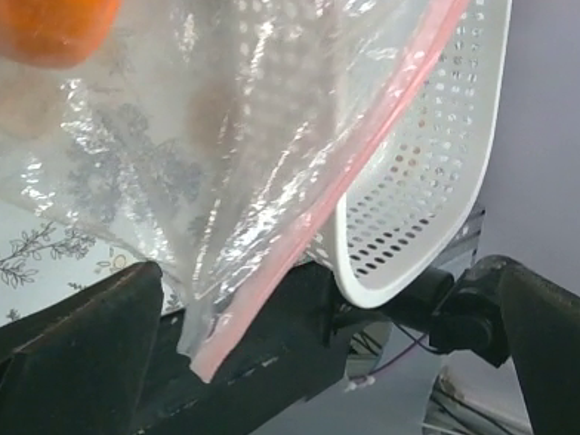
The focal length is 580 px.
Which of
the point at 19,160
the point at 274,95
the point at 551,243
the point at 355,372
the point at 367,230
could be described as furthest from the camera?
the point at 551,243

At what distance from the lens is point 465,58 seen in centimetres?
44.5

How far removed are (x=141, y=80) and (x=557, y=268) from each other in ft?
2.125

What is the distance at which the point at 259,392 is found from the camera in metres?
0.434

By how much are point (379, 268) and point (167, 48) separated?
190 mm

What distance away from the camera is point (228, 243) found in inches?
7.87

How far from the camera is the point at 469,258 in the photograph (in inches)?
31.19

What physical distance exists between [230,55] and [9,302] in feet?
0.522

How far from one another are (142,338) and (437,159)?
0.376m

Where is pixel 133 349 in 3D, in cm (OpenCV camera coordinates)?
(-3.6, 3.0, 13.6)

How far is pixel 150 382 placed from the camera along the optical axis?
0.336 meters

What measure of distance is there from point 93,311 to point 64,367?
1.5cm

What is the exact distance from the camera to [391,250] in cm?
40.2

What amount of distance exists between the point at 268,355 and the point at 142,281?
30.4 centimetres

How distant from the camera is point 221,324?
19.1cm

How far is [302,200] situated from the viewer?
0.205 m

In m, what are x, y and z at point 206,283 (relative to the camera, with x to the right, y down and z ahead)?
(-0.028, 0.022, 0.199)

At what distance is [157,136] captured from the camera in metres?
0.293

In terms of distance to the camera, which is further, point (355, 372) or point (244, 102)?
point (355, 372)

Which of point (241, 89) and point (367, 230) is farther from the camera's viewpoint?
point (367, 230)

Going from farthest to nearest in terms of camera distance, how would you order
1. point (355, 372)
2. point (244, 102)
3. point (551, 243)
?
point (551, 243) > point (355, 372) > point (244, 102)

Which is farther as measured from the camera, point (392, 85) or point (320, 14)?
point (320, 14)

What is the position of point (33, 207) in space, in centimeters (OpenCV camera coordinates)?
(-10.6, -0.4, 24.9)
